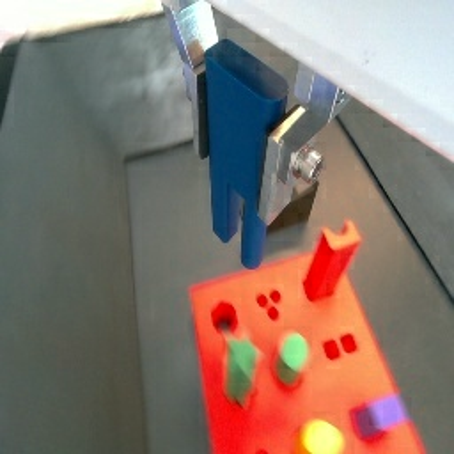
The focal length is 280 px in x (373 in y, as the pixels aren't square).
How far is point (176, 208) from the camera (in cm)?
53.9
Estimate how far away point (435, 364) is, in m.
0.400
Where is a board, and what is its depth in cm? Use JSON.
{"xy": [382, 364], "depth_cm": 35.3}
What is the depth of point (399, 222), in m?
0.517
